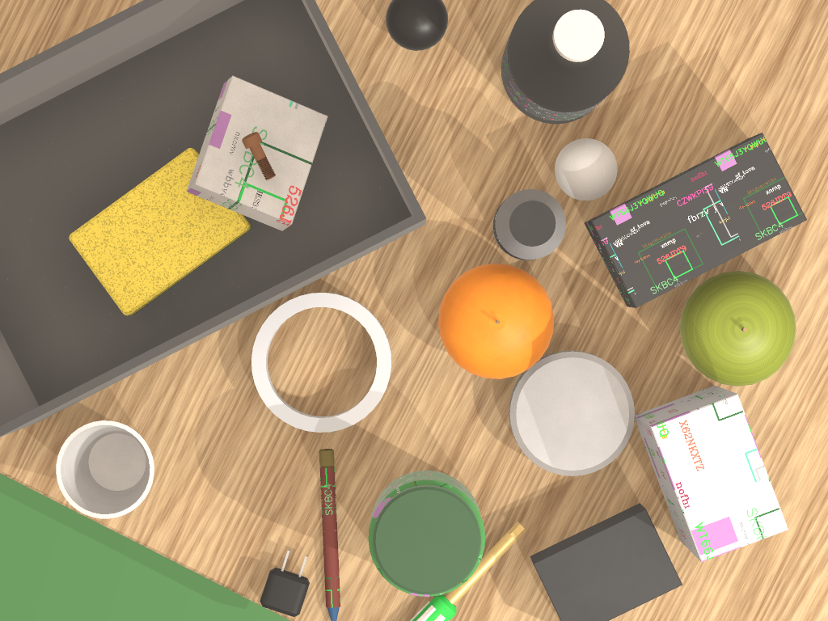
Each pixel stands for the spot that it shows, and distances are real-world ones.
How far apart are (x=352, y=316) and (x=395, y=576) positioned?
0.649 ft

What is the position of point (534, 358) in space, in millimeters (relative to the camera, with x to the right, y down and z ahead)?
(81, 32, 2076)

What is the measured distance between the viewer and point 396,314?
212.8 centimetres

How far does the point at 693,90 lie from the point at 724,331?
0.180 m

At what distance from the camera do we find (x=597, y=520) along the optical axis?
2130 mm

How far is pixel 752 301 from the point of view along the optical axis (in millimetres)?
2060

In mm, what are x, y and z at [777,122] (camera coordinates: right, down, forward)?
(251, -130, 2127)

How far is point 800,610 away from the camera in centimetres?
213.0

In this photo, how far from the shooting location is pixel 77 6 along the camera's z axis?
2126mm

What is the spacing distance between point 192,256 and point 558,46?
375 millimetres

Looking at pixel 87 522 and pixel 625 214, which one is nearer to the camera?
pixel 625 214

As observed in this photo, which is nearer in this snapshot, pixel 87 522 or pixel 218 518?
pixel 218 518

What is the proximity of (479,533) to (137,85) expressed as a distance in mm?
398

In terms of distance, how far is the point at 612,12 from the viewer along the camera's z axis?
1.933 m

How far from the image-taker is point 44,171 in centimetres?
212.4

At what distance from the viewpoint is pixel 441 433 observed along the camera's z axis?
2.129 metres
